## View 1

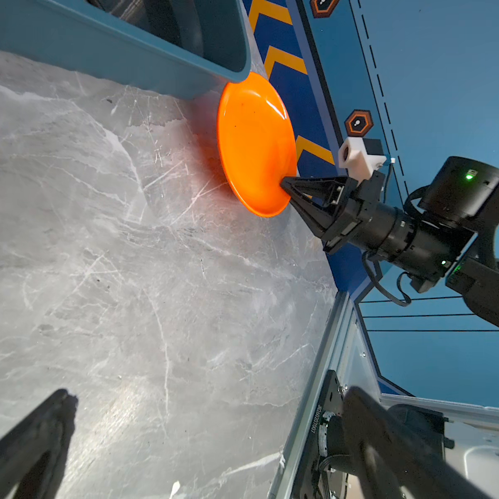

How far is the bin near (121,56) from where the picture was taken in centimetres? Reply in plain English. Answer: Roughly 19.1cm from the viewpoint.
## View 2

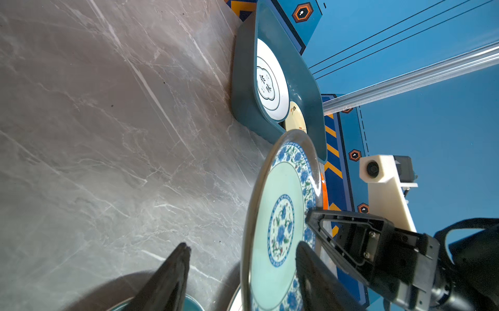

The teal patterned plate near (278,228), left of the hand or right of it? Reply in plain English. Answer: right
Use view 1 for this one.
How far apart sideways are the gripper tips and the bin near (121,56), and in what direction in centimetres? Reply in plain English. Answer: Approximately 5.7cm left.
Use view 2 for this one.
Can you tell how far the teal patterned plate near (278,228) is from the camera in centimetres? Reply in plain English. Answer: The camera is 13.9cm from the teal patterned plate near (278,228).
